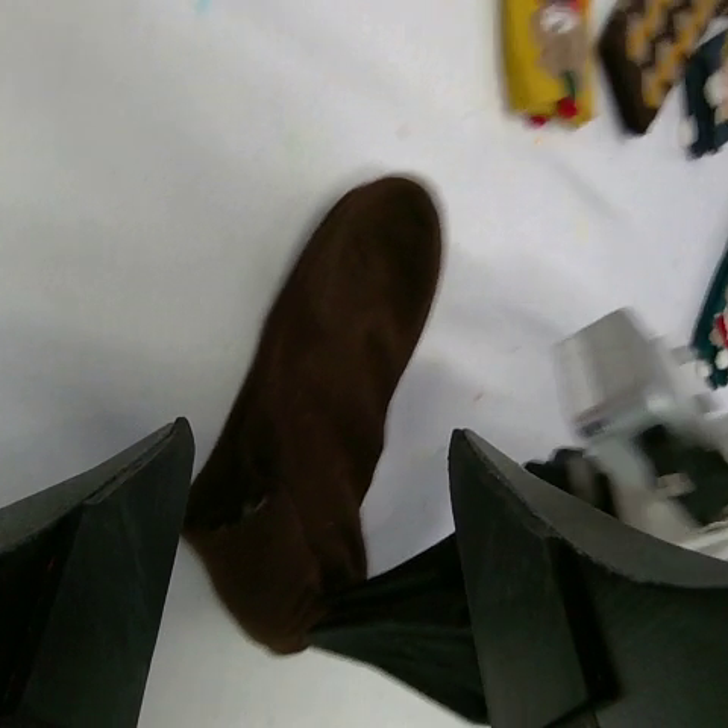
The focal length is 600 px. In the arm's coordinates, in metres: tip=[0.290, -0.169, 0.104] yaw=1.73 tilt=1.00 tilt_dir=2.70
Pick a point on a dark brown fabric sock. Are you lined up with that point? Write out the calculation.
Dark brown fabric sock: at (273, 530)
Spot straight below the gripper: (163, 392)
Gap right in the image: about 0.032 m
Gap up in the image: about -0.053 m
Image right, in the arm's axes = (cos(yaw), sin(yaw)) = (cos(1.73), sin(1.73)) = (-0.159, 0.987)
Image up, in the arm's axes = (-sin(yaw), cos(yaw)) = (-0.987, -0.159)
Move = gap right * image right + gap up * image up = 0.032 * (-0.159, 0.987) + (-0.053) * (-0.987, -0.159) = (0.047, 0.040) m
New position = tip + move = (0.290, -0.169) + (0.047, 0.040) = (0.337, -0.129) m
Distance to move = sqrt(0.047^2 + 0.040^2) = 0.062 m
Lined up (within 0.02 m)? 0.062 >= 0.02, so no
